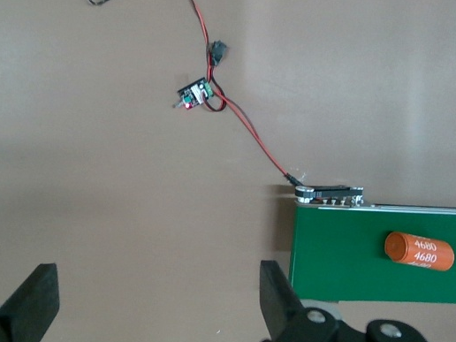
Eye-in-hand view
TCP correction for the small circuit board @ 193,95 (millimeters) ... right by 26, up by 99
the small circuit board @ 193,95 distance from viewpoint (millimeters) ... 552
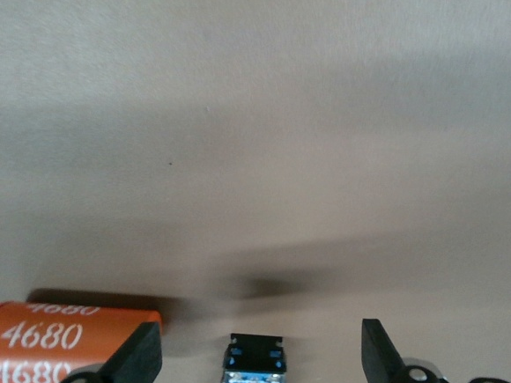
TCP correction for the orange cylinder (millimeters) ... left by 106, down by 8
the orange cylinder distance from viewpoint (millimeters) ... 167
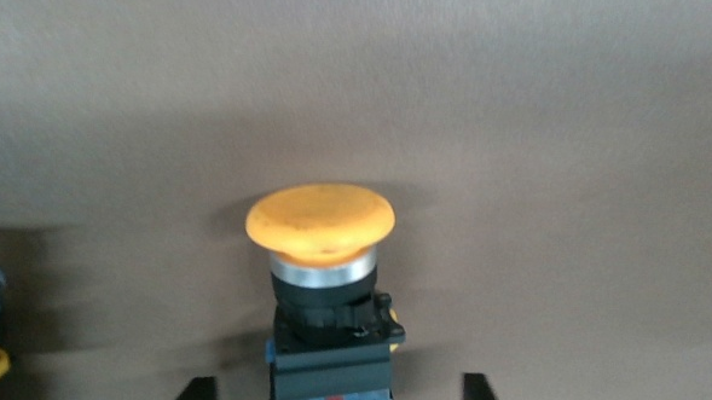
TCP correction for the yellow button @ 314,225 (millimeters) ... left by 3, up by 63
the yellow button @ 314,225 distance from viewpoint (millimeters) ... 115
